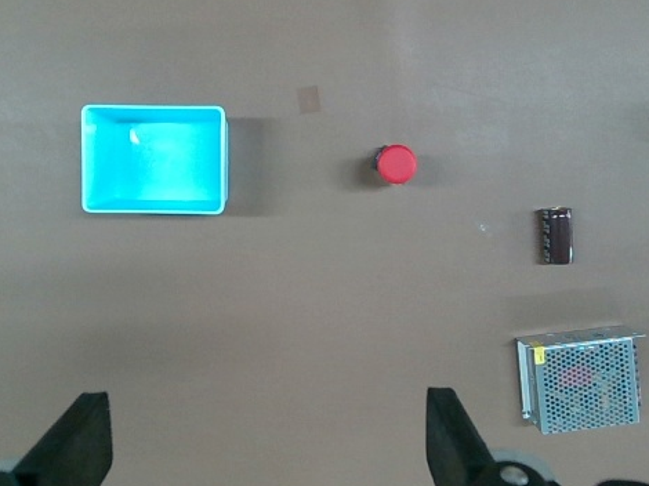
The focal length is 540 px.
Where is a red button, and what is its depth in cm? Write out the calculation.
Pixel: (398, 160)
Opposite edges: (376, 164), (416, 164)
Size in the image = 416 - 376 = 40 px
Physical size ≈ 3.9 cm
Depth = focal length * physical size / size in the image = 540 * 3.9 / 40 = 52.6 cm
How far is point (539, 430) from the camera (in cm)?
61.8
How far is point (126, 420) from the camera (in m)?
0.617
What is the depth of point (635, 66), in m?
0.596
